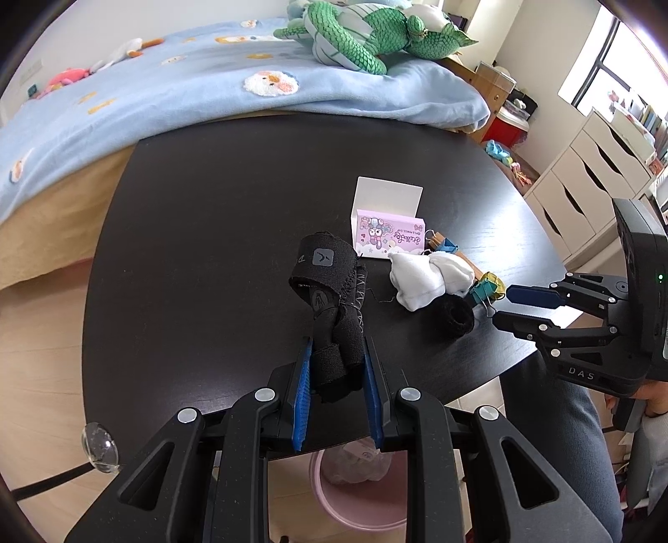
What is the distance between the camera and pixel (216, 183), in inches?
about 8.9 in
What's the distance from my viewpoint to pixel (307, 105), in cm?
about 31.0 cm
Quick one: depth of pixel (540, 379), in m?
about 0.294 m
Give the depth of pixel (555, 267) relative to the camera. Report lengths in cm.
about 27.4 cm
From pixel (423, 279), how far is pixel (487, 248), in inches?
about 5.4 in
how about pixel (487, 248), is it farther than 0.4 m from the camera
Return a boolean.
false
